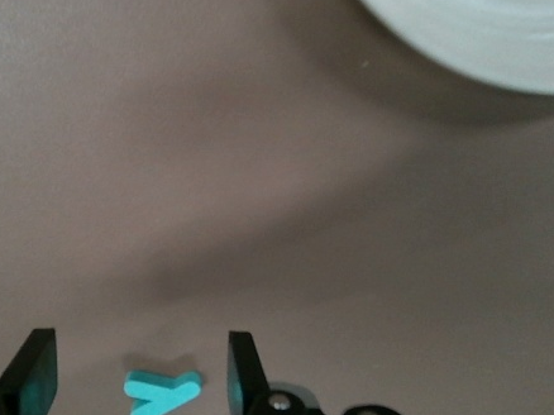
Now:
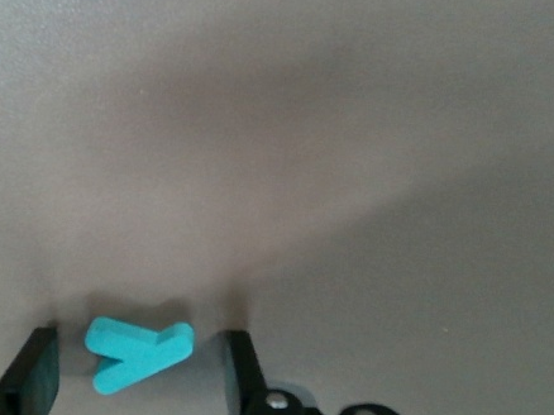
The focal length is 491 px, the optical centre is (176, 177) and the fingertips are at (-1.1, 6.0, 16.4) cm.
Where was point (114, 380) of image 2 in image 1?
[145, 414]
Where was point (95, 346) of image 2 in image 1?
[131, 391]
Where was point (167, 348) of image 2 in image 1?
[182, 391]
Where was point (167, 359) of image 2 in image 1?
[182, 398]
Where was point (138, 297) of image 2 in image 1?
[160, 355]
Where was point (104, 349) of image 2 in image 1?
[137, 394]
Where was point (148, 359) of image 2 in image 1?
[169, 399]
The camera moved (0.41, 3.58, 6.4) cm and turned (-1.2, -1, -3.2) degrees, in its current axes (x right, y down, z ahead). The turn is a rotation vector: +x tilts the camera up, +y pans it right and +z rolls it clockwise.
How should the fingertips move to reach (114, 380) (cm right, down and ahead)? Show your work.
Same point in image 1: (145, 414)
Lens distortion: small
Without the rotation = (145, 414) rotated by (1.2, 1, 3.2) degrees = (141, 399)
Parallax in x = 141 - 114 = 27 px
Pixels from centre = 141 - 176 = -35 px
Depth = (focal length * move right - pixels from centre * move ahead) / parallax = (491 * 0.41 - (-35) * 6.4) / 27 = (201.31 - (-224)) / 27 = 425.31 / 27 = 15.8 cm
Right of the camera = (x - centre x) * depth / focal length = (114 - 176) * 15.8 / 491 = -2.0 cm
Down from the camera = (y - centre y) * depth / focal length = (380 - 177) * 15.8 / 491 = 6.5 cm
Offset = (right, down, depth) - fingertips = (-2.0, 6.5, 15.8) - (-1.1, 6.0, 16.4) = (-0.9, 0.5, -0.6) cm
Between the fingers? yes
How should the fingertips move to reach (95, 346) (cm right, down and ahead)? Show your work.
Same point in image 1: (131, 391)
Lens distortion: small
Without the rotation = (131, 391) rotated by (1.2, 1, 3.2) degrees = (129, 376)
Parallax in x = 129 - 95 = 34 px
Pixels from centre = 129 - 176 = -47 px
Depth = (focal length * move right - pixels from centre * move ahead) / parallax = (491 * 0.41 - (-47) * 6.4) / 34 = (201.31 - (-300.8)) / 34 = 502.11 / 34 = 14.8 cm
Right of the camera = (x - centre x) * depth / focal length = (95 - 176) * 14.8 / 491 = -2.4 cm
Down from the camera = (y - centre y) * depth / focal length = (346 - 177) * 14.8 / 491 = 5.1 cm
Offset = (right, down, depth) - fingertips = (-2.4, 5.1, 14.8) - (-1.1, 6.0, 16.4) = (-1.3, -0.9, -1.6) cm
Between the fingers? maybe
